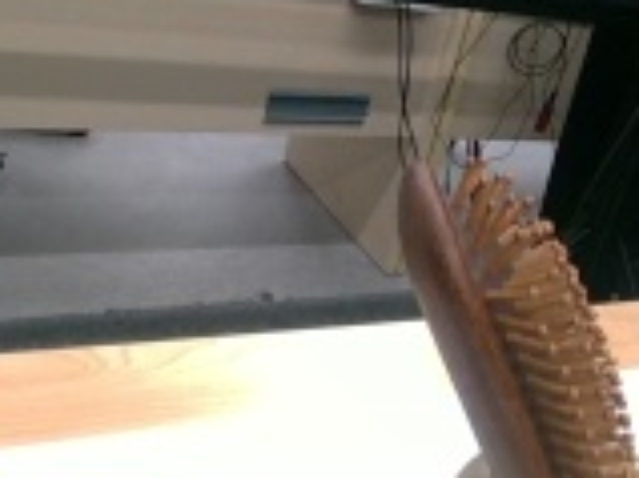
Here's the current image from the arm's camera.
- What's the distance to point (118, 178) from the camera position? (in metres) Roughly is fine.
- Estimated at 2.0 metres.
- What distance separates point (391, 6) from the camera? (in metres) Roughly is fine.
- 1.6 metres, roughly.
- Is point (279, 399) set back farther from the camera than point (379, 218)? True or false?
- false
- How far apart, point to point, are point (279, 399) and point (379, 218)? (in metres) Roughly is fine.
- About 1.4 metres apart.
- Depth estimate for point (239, 415), please. (in metres) Roughly is fine.
- 0.5 metres.
